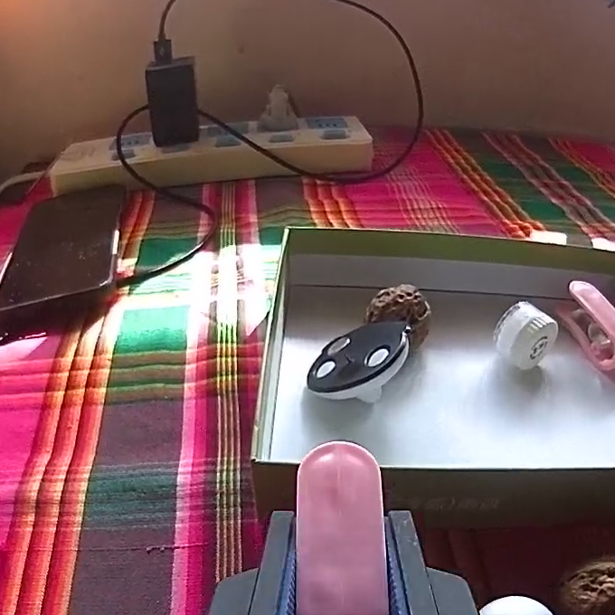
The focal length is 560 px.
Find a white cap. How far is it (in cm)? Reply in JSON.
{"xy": [526, 333], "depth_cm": 23.3}
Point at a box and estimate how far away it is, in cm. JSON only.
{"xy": [471, 439], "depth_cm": 22.0}
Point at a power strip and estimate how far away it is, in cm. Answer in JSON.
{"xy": [326, 141], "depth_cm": 40.0}
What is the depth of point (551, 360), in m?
0.256
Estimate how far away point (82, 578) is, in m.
0.170
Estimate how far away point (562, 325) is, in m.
0.275
